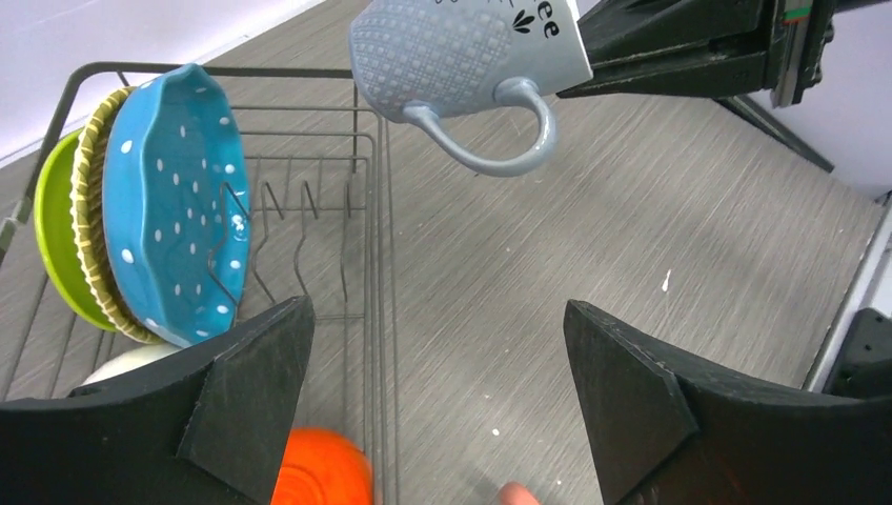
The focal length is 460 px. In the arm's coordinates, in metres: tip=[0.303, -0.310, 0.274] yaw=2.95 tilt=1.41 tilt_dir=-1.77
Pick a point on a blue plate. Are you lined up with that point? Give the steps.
Blue plate: at (171, 213)
Going straight down, the gripper lands at: (412, 436)
Error right in the picture ≈ -0.160 m
Error up in the picture ≈ 0.107 m
Picture right, in the arm's axes = (cos(yaw), sin(yaw)) = (cos(2.95), sin(2.95)) = (-0.982, 0.190)
Picture up, in the arm's axes = (-sin(yaw), cos(yaw)) = (-0.190, -0.982)
Move = error right × picture right + error up × picture up = -0.160 × (-0.982, 0.190) + 0.107 × (-0.190, -0.982) = (0.137, -0.135) m
Target = tip + move = (0.303, -0.310) + (0.137, -0.135) = (0.440, -0.445) m
Distance to move = √(0.137² + (-0.135)²) = 0.192 m
Lined up (within 0.02 m)? 0.192 ≥ 0.02, so no
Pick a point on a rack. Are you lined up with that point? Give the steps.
Rack: at (320, 258)
Going straight down, the gripper lands at: (412, 436)
Error right in the picture ≈ -0.092 m
Error up in the picture ≈ 0.156 m
Picture right, in the arm's axes = (cos(yaw), sin(yaw)) = (cos(2.95), sin(2.95)) = (-0.982, 0.190)
Picture up, in the arm's axes = (-sin(yaw), cos(yaw)) = (-0.190, -0.982)
Move = error right × picture right + error up × picture up = -0.092 × (-0.982, 0.190) + 0.156 × (-0.190, -0.982) = (0.061, -0.171) m
Target = tip + move = (0.303, -0.310) + (0.061, -0.171) = (0.364, -0.481) m
Distance to move = √(0.061² + (-0.171)²) = 0.182 m
Lined up (within 0.02 m)? 0.182 ≥ 0.02, so no
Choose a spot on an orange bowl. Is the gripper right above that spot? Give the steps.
Orange bowl: at (326, 468)
Going straight down, the gripper lands at: (412, 436)
Error right in the picture ≈ -0.054 m
Error up in the picture ≈ -0.031 m
Picture right, in the arm's axes = (cos(yaw), sin(yaw)) = (cos(2.95), sin(2.95)) = (-0.982, 0.190)
Picture up, in the arm's axes = (-sin(yaw), cos(yaw)) = (-0.190, -0.982)
Move = error right × picture right + error up × picture up = -0.054 × (-0.982, 0.190) + (-0.031) × (-0.190, -0.982) = (0.059, 0.020) m
Target = tip + move = (0.303, -0.310) + (0.059, 0.020) = (0.362, -0.290) m
Distance to move = √(0.059² + 0.020²) = 0.062 m
Lined up (within 0.02 m)? 0.062 ≥ 0.02, so no
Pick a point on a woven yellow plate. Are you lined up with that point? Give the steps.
Woven yellow plate: at (94, 137)
Going straight down, the gripper lands at: (412, 436)
Error right in the picture ≈ -0.188 m
Error up in the picture ≈ 0.123 m
Picture right, in the arm's axes = (cos(yaw), sin(yaw)) = (cos(2.95), sin(2.95)) = (-0.982, 0.190)
Picture up, in the arm's axes = (-sin(yaw), cos(yaw)) = (-0.190, -0.982)
Move = error right × picture right + error up × picture up = -0.188 × (-0.982, 0.190) + 0.123 × (-0.190, -0.982) = (0.161, -0.157) m
Target = tip + move = (0.303, -0.310) + (0.161, -0.157) = (0.464, -0.467) m
Distance to move = √(0.161² + (-0.157)²) = 0.225 m
Lined up (within 0.02 m)? 0.225 ≥ 0.02, so no
